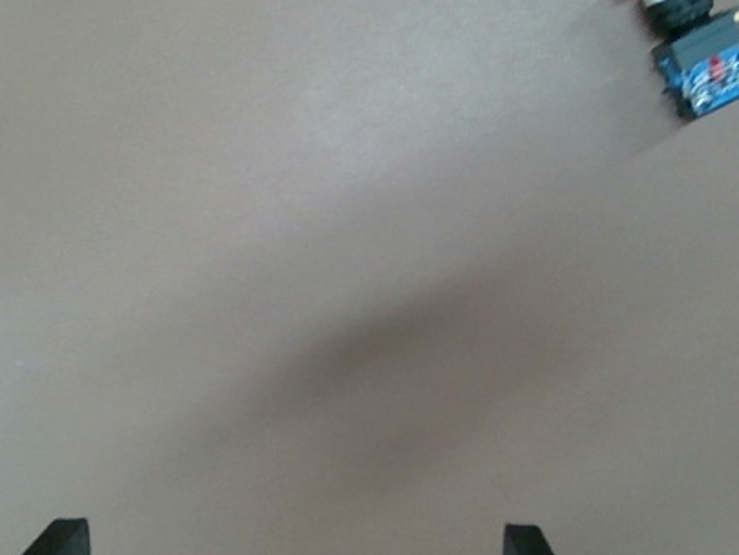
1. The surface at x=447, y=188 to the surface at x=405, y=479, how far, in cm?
17.4
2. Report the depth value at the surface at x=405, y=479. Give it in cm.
42.3
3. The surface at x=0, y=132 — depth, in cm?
40.0
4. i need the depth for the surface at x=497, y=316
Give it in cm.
40.2
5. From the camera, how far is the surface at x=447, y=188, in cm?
39.1
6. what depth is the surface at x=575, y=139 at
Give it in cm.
38.3
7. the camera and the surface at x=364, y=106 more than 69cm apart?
No
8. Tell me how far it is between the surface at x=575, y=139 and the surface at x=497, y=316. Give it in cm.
10.5
